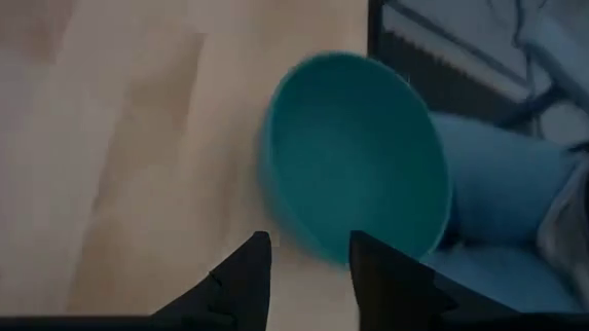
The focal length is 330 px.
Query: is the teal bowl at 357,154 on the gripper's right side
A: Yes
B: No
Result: A
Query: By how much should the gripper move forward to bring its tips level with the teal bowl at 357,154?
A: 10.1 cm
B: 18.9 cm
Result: B
